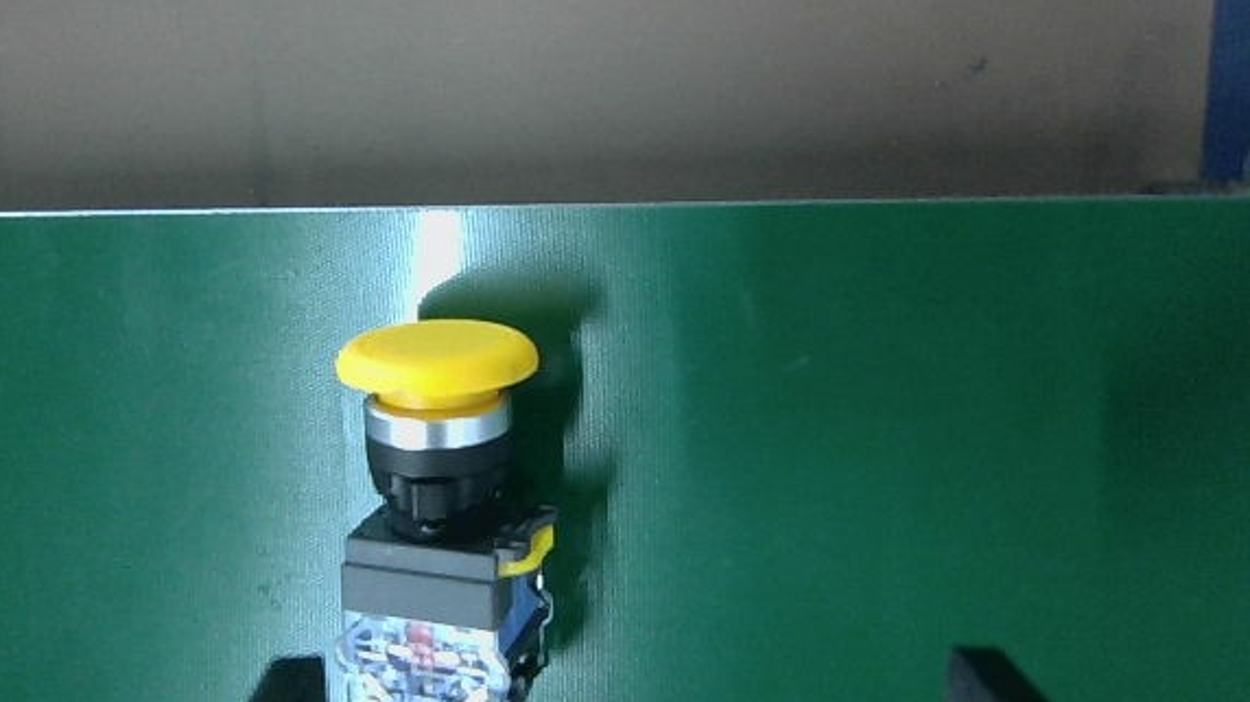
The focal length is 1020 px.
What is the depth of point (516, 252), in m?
0.215
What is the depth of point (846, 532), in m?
0.202
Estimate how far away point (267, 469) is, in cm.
23.9
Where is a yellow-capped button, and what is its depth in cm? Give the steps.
Position in the image: (431, 364)
Edges: (337, 365), (536, 365)
Span in the image = 536 - 337 = 199 px
Physical span ≈ 4.0 cm
Distance = focal length × physical span / span in the image = 1020 × 4.0 / 199 = 20.5 cm
